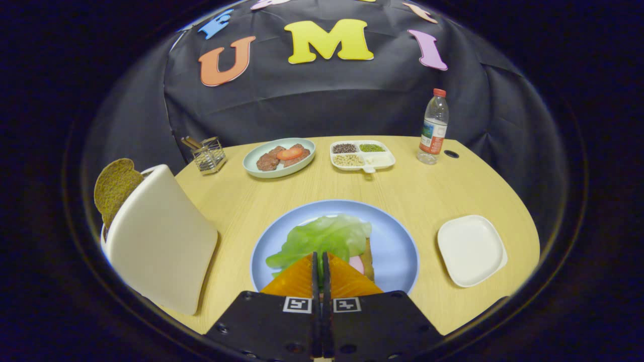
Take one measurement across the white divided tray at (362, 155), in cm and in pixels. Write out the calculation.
True size ≈ 16.8 cm
Opposite edges: (330, 157), (394, 157)
Size in pixels = 394 - 330 = 64 px
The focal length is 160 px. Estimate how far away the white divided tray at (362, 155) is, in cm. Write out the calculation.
Depth = focal length · true size / size in pixels = 160 · 16.8 / 64 = 42.0 cm
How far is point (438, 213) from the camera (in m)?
0.239
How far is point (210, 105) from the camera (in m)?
0.529
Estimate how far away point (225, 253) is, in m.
0.198
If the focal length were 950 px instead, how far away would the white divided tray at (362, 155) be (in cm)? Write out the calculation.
Depth = focal length · true size / size in pixels = 950 · 16.8 / 64 = 249.4 cm
